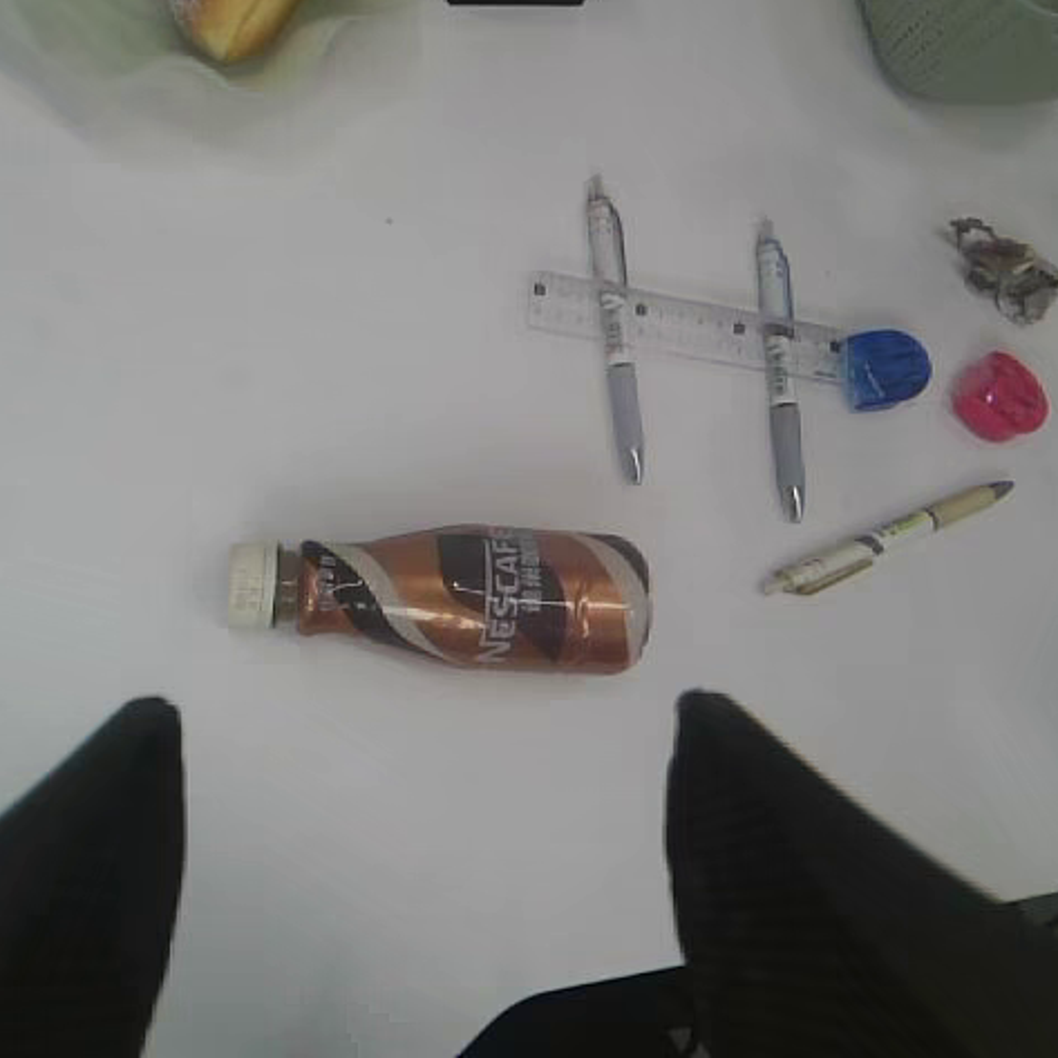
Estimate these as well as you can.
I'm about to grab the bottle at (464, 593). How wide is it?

50 mm

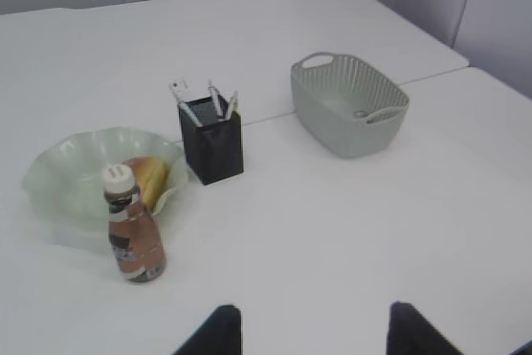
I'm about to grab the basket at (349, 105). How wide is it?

229 mm

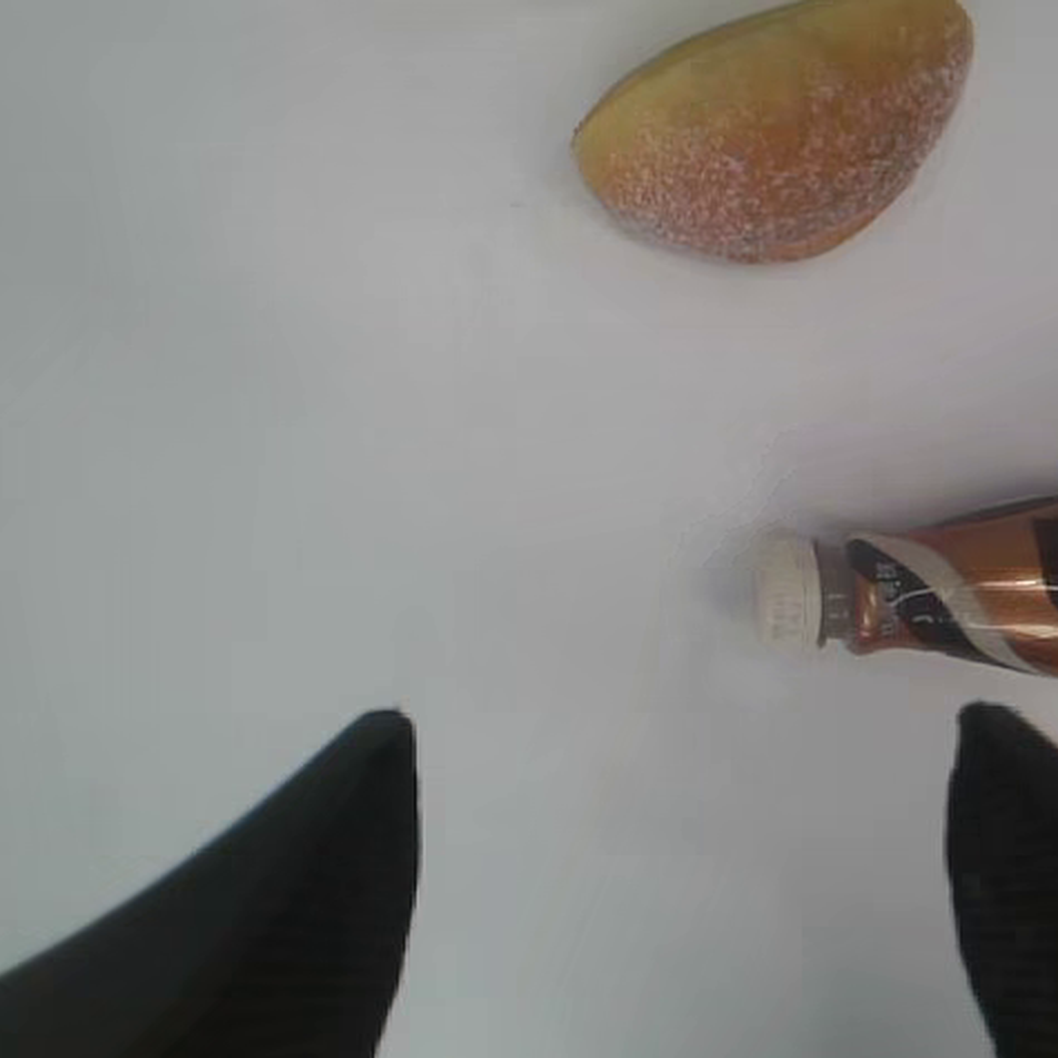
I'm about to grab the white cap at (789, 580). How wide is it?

18 mm

